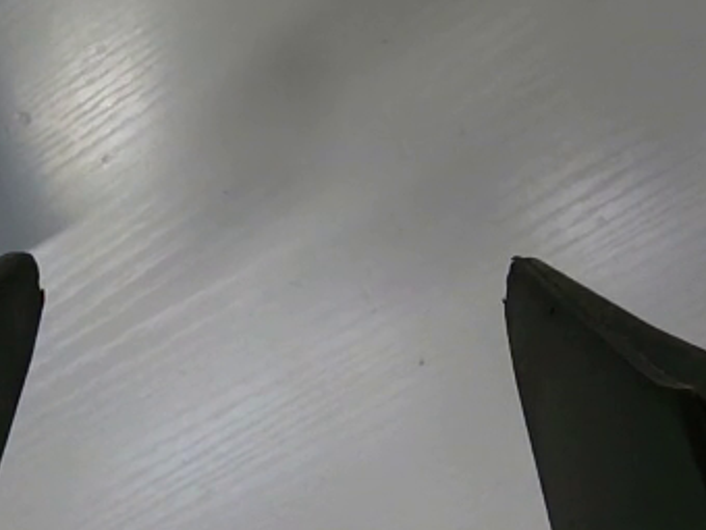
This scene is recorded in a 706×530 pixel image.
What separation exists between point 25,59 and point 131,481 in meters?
0.131

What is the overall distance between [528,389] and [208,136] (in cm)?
11.8

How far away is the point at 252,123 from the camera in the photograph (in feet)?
0.718

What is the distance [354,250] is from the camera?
9.18 inches

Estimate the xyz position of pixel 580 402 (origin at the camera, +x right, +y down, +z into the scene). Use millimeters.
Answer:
(31, 18, 115)

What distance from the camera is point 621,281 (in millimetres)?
242

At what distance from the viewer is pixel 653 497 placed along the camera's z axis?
0.303ft

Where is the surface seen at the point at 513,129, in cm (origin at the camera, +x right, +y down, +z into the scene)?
(4.4, -3.7, 22.4)

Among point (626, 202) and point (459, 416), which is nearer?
point (626, 202)

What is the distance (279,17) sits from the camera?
0.687 feet

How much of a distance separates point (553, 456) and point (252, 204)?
0.123 m

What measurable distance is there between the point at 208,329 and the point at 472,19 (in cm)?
11.4

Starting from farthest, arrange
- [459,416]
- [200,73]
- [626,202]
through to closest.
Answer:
1. [459,416]
2. [626,202]
3. [200,73]

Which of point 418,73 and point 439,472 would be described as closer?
point 418,73

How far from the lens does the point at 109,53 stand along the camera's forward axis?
209 millimetres

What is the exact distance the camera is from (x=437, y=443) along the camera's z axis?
25.7 centimetres

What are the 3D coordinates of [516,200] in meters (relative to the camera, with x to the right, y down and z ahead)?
(0.045, -0.018, 0.231)

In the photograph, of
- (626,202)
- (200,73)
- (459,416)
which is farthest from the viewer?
(459,416)

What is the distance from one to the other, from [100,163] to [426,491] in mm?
140

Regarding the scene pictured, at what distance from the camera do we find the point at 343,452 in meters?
0.255

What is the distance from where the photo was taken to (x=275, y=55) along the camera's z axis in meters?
0.213

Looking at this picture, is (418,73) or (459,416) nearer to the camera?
(418,73)

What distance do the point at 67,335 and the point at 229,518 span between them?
77mm
